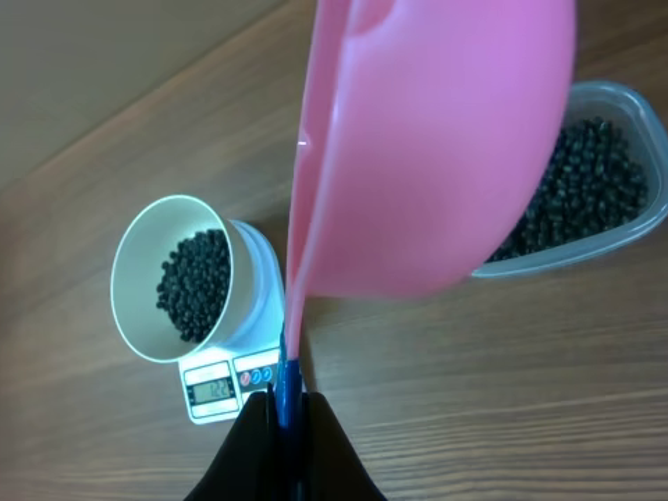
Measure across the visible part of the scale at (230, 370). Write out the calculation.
True size ≈ 20.6 cm
Edge pixels: (207, 422), (274, 251)
Apparent size = √((274 - 207)² + (422 - 251)²) = 184 px
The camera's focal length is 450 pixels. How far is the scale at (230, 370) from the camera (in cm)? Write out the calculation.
Depth = focal length × true size / apparent size = 450 × 20.6 / 184 = 50.4 cm
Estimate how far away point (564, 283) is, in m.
0.363
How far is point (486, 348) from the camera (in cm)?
38.5
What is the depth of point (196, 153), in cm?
59.8
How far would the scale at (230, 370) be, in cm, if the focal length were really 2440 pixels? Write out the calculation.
Depth = focal length × true size / apparent size = 2440 × 20.6 / 184 = 273.2 cm
